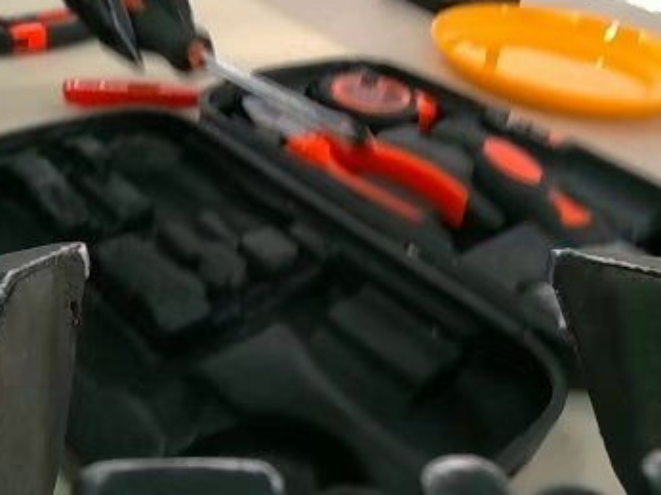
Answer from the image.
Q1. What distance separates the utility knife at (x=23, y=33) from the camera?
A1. 47.4 centimeters

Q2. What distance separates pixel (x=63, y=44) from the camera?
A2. 50.1 centimeters

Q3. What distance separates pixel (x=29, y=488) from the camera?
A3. 7.4 centimeters

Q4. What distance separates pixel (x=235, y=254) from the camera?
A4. 28.0 centimeters

